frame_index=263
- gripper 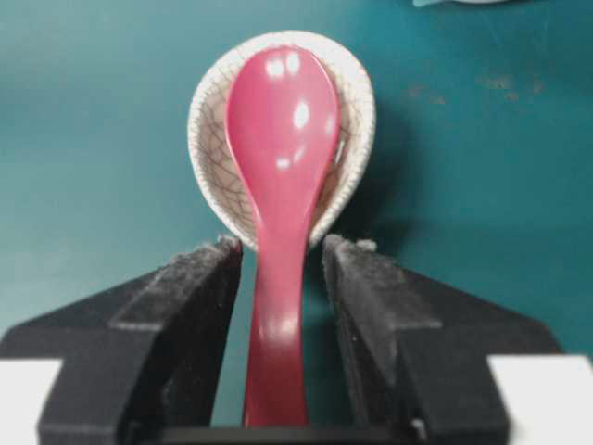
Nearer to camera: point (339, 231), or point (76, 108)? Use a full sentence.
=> Of point (339, 231) and point (76, 108), nearest the camera position is point (339, 231).
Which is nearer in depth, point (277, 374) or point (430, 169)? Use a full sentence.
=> Comparing how far point (277, 374) and point (430, 169) are from the camera, the nearer is point (277, 374).
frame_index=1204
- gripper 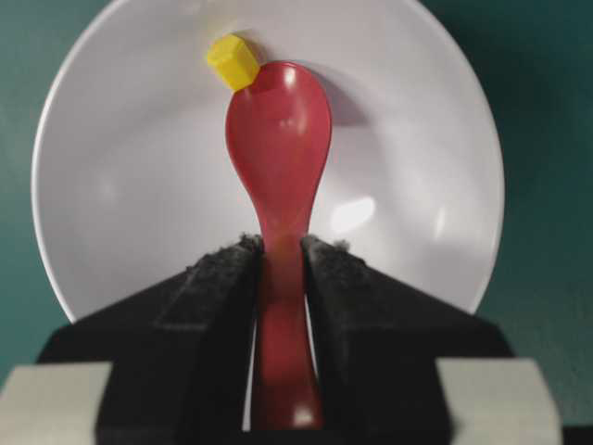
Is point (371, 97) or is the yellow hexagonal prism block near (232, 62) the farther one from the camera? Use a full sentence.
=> For point (371, 97) versus the yellow hexagonal prism block near (232, 62), the deeper object is point (371, 97).
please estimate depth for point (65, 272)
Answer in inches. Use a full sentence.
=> The range from the camera to point (65, 272) is 8.3 inches.
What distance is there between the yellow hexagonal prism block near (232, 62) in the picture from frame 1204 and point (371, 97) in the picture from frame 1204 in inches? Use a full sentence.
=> Going straight from the yellow hexagonal prism block near (232, 62) in the picture from frame 1204 to point (371, 97) in the picture from frame 1204 covers 2.4 inches.
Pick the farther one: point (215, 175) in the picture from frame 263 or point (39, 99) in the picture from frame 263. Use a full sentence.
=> From the camera's viewpoint, the farther of point (215, 175) in the picture from frame 263 and point (39, 99) in the picture from frame 263 is point (39, 99) in the picture from frame 263.
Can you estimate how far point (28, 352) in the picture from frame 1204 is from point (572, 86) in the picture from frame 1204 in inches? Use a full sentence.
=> The 3D distance between point (572, 86) in the picture from frame 1204 and point (28, 352) in the picture from frame 1204 comes to 10.5 inches.
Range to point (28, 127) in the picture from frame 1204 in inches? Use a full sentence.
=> Point (28, 127) in the picture from frame 1204 lies at roughly 10.9 inches from the camera.
